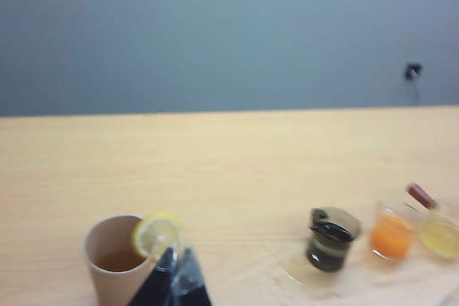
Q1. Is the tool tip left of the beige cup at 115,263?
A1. no

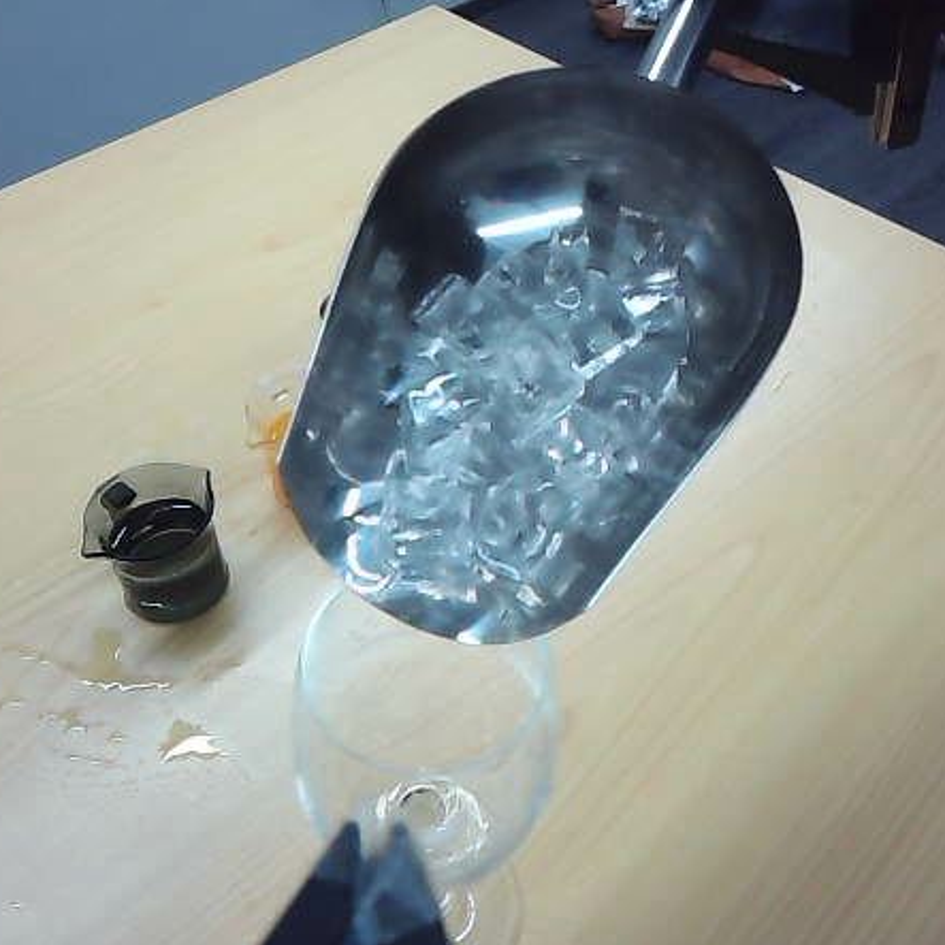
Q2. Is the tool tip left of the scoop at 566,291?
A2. yes

